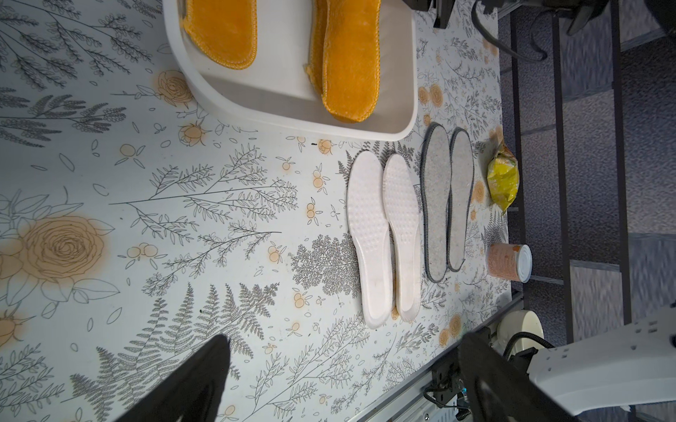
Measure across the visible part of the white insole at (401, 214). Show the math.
True span ≈ 23.6 cm
Endpoints: (394, 154), (415, 317)
Apparent span = √((415 − 394)² + (317 − 154)²) = 164 px
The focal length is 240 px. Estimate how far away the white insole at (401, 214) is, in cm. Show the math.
Distance = focal length × true span / apparent span = 240 × 23.6 / 164 = 34.5 cm
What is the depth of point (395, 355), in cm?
35.8
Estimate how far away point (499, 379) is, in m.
0.068
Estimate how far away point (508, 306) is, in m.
0.592
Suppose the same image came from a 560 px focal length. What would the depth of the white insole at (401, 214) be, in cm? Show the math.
Distance = focal length × true span / apparent span = 560 × 23.6 / 164 = 80.6 cm
